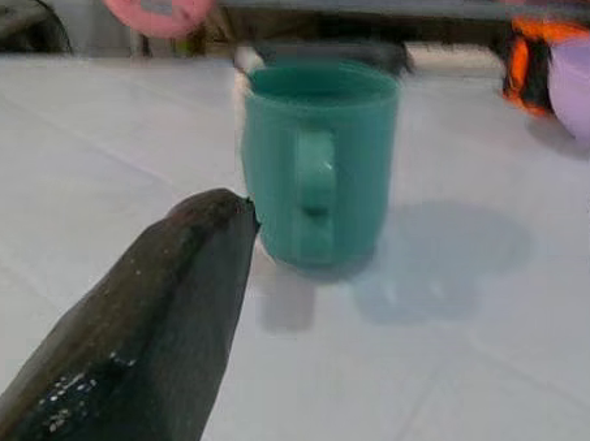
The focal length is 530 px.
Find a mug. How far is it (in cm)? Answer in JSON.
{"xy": [318, 160], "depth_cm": 22.2}
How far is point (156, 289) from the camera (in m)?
0.064
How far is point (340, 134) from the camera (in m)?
0.234
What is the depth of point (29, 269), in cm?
27.2
